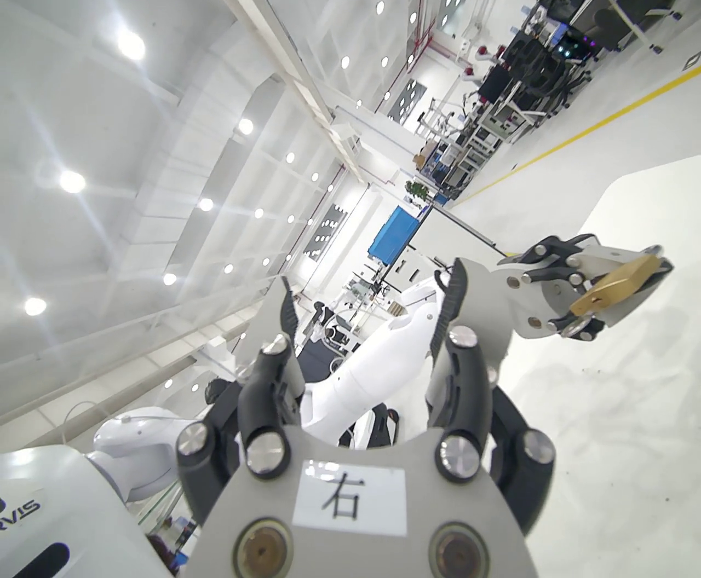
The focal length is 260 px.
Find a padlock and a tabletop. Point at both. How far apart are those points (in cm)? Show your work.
Padlock: pixel (618, 284), depth ≈ 14.0 cm
Tabletop: pixel (630, 437), depth ≈ 23.9 cm
Difference across the image ≈ 20.4 cm
Depth difference = 23.9 - 14.0 = 9.9 cm
Total distance = √(difference across the image² + depth difference²) = √(20.4² + 9.9²) = 22.7 cm
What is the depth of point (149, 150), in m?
2.574
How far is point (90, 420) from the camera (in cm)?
298.8
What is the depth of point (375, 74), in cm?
522.7
